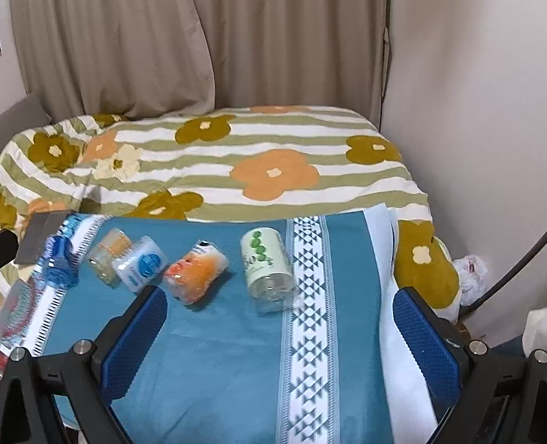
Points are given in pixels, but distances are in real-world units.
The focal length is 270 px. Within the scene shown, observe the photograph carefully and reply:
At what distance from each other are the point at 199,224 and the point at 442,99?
894 mm

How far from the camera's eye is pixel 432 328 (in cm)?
7.7

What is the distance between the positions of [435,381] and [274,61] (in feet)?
4.727

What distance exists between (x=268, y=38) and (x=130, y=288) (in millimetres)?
1285

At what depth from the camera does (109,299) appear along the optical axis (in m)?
0.362

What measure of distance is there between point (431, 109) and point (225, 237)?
0.906 m

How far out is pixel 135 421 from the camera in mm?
232

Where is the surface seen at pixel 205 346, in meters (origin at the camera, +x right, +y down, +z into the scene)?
(-0.088, 0.162, 0.317)

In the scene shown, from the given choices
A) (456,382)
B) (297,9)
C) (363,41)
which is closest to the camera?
(456,382)

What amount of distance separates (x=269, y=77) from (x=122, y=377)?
1453 millimetres

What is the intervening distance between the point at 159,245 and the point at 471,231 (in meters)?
0.846

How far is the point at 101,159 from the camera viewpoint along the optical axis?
1.035m

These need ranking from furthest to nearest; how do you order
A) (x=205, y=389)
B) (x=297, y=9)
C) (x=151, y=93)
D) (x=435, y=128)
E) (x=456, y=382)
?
(x=151, y=93) > (x=297, y=9) > (x=435, y=128) > (x=205, y=389) > (x=456, y=382)

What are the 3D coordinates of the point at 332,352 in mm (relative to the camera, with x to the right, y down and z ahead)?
(72, 164, 304)

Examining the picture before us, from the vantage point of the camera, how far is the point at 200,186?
84.7 cm

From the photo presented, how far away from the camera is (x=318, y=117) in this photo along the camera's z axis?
1153mm

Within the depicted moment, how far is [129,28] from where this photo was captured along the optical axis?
953 millimetres

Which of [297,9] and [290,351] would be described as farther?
[297,9]

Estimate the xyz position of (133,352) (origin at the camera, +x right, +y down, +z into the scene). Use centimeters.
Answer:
(-4.9, 4.7, 7.8)

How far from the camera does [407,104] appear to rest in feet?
3.301

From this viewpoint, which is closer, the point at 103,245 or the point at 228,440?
the point at 228,440

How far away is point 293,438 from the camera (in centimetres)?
22.8

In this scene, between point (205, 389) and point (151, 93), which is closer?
point (205, 389)
